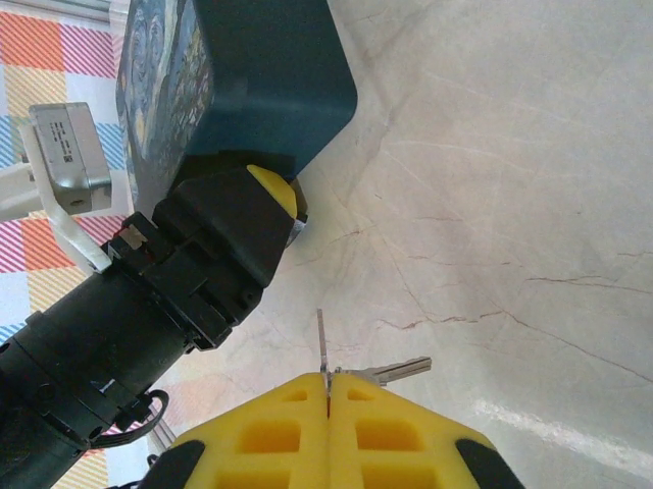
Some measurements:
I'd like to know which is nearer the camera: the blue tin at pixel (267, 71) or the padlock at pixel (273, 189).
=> the blue tin
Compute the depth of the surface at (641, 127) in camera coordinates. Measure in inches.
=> approximately 4.1 inches
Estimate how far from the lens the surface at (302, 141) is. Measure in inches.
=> approximately 7.8 inches
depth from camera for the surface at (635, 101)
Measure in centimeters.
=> approximately 10.6 centimeters
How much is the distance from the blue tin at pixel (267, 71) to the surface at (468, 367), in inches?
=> approximately 5.7 inches
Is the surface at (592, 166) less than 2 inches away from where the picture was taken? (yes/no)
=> no
